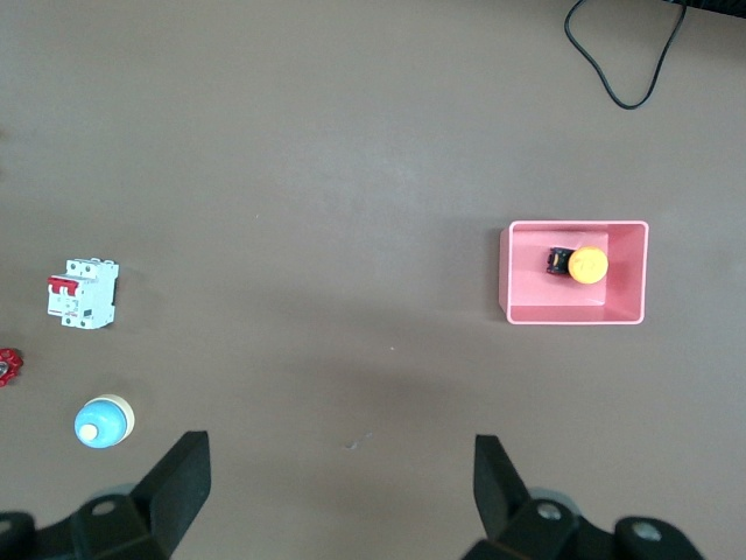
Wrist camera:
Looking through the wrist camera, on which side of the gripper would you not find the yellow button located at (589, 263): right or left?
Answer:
Left
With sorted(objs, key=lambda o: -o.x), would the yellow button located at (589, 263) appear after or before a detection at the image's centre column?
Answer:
Before
